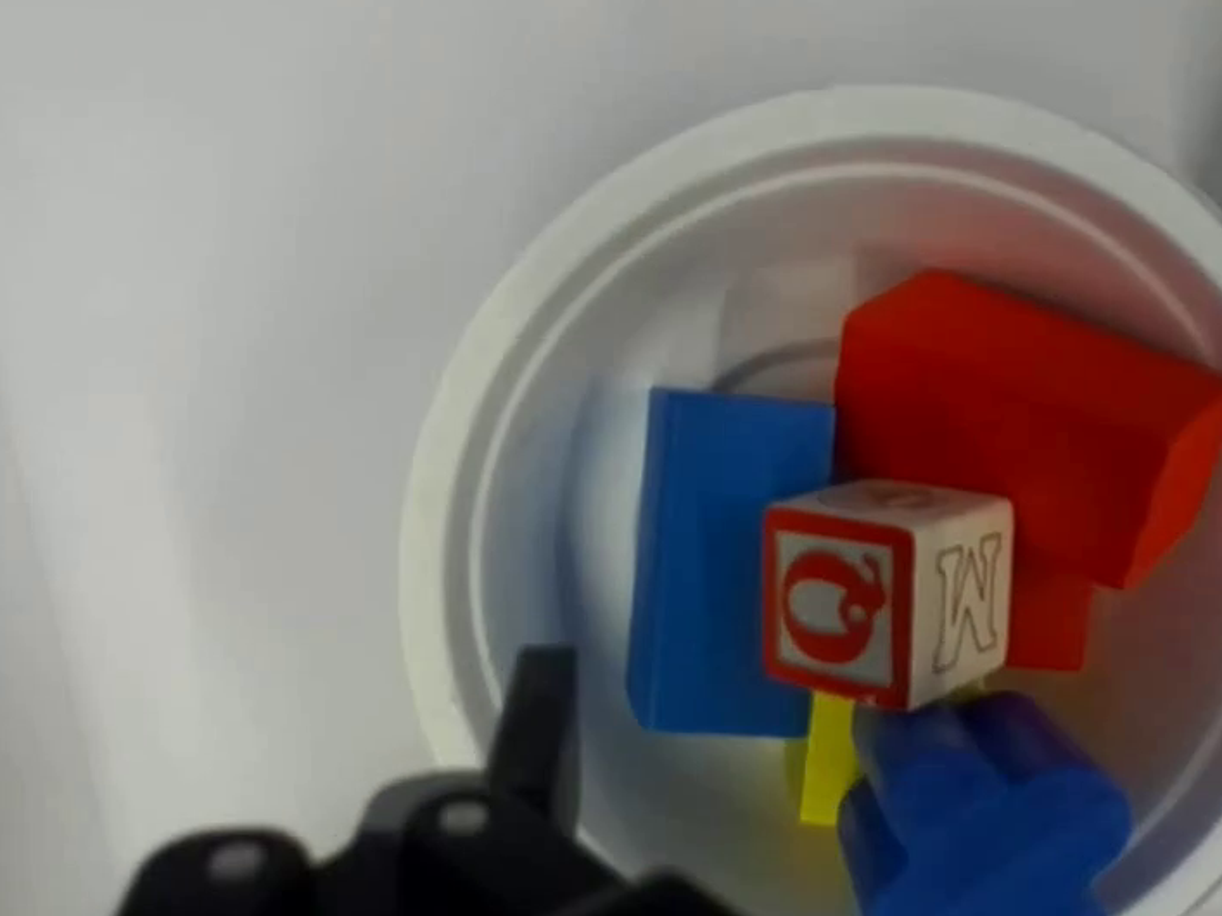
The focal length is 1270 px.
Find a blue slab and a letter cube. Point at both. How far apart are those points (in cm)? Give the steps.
Blue slab: pixel (733, 445), depth ≈ 22.9 cm
Letter cube: pixel (887, 552), depth ≈ 20.1 cm
Offset in the image plane ≈ 3.0 cm
Depth offset = 22.9 − 20.1 = 2.8 cm
Straight-line distance = √(offset in the image plane² + depth offset²) = √(3.0² + 2.8²) = 4.1 cm
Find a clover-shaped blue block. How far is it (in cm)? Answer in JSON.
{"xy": [980, 820], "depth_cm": 19.1}
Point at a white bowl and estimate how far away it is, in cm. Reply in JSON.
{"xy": [688, 284], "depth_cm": 23.9}
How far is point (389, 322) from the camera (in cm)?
25.7
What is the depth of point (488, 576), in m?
0.224
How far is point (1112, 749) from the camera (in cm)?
24.1
